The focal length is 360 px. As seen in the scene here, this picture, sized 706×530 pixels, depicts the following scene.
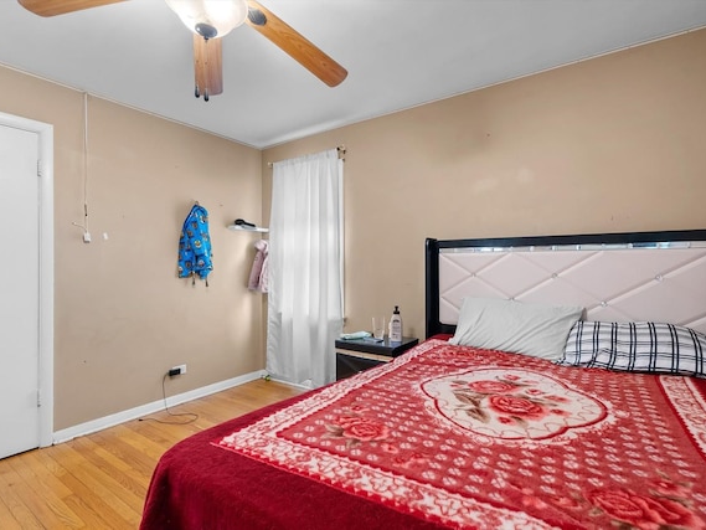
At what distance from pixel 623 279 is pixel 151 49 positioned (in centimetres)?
318

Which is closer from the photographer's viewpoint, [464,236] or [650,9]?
[650,9]

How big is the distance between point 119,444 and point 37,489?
0.52 m

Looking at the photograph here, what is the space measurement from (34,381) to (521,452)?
309 cm

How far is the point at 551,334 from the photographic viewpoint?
2107 millimetres

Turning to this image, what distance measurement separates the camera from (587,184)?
2.30 meters

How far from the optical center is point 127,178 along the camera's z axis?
9.94 ft

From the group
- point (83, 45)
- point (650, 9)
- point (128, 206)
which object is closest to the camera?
point (650, 9)

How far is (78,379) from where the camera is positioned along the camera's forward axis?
2748mm

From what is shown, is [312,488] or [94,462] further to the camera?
[94,462]

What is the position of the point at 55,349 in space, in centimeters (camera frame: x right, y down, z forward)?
(-212, 60, 263)

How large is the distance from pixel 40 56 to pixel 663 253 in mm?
3972

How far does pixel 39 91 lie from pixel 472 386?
340 centimetres

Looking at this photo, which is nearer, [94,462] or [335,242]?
[94,462]

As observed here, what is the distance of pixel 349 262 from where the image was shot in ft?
11.2

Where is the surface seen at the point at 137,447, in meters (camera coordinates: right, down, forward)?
(-1.49, 1.27, 2.55)

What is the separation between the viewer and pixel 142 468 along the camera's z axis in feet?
7.47

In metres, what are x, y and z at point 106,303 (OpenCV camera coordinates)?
(-1.94, 0.30, 2.90)

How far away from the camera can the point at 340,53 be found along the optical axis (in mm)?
2288

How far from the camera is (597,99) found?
227 centimetres

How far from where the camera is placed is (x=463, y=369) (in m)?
1.85

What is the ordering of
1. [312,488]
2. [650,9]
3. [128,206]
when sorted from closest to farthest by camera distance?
[312,488]
[650,9]
[128,206]

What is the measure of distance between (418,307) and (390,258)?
1.62 ft
